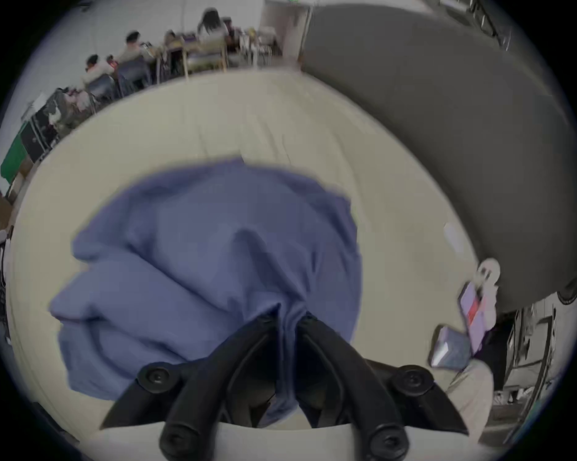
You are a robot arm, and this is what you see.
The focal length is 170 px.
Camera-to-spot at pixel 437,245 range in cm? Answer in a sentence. The camera sees the spot at pixel 437,245 at a depth of 25.9 cm.
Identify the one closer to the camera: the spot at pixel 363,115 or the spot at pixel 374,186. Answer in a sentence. When the spot at pixel 363,115 and the spot at pixel 374,186 are compared by distance to the camera, the closer is the spot at pixel 374,186.
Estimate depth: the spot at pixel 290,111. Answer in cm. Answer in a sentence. Along the camera's viewing axis, the spot at pixel 290,111 is 39.9 cm out.
